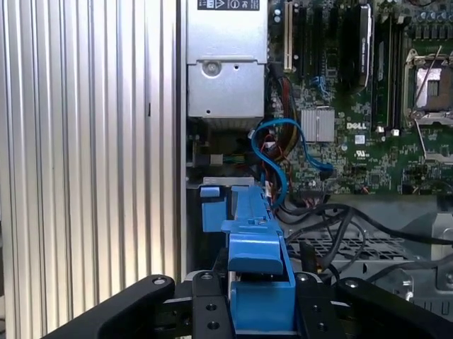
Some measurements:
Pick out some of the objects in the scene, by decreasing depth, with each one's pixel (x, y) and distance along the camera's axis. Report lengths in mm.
black cable: [304, 215]; 388 mm
black cable: [296, 211]; 374 mm
blue cable: [319, 81]; 360 mm
green motherboard: [394, 134]; 357 mm
black cable: [247, 169]; 329 mm
black cable: [420, 239]; 308 mm
black cable: [335, 273]; 286 mm
black cable: [425, 265]; 266 mm
black cable: [328, 258]; 203 mm

